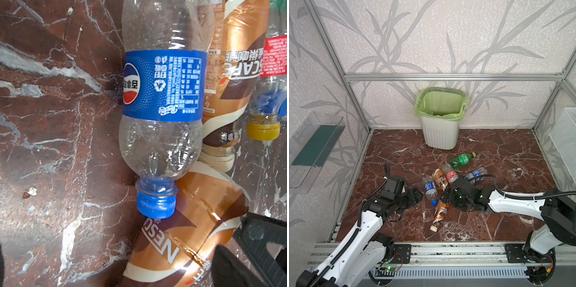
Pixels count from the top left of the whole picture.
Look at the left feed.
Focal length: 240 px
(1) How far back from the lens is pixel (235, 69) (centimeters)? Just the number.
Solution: 19.5
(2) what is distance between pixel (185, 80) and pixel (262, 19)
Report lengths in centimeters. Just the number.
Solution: 8.4
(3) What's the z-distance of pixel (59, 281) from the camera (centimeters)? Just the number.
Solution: 19.2
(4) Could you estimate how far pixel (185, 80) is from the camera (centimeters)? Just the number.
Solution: 15.5
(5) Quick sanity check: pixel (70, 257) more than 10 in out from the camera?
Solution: No.
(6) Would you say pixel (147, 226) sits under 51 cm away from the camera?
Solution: Yes.
